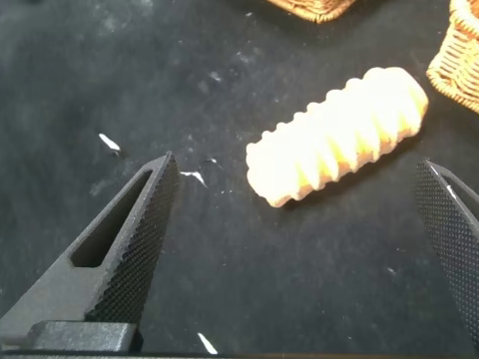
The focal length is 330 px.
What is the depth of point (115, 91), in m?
0.339
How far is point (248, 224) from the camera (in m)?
0.252
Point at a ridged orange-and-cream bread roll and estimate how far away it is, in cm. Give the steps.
Position in the image: (350, 129)
Endpoints: (250, 184), (420, 87)
Size in the image = √((420 − 250)² + (184 − 87)²) = 196 px
Physical size ≈ 14.5 cm
Depth = focal length × physical size ÷ size in the image = 330 × 14.5 ÷ 196 = 24.4 cm
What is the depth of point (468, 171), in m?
0.236
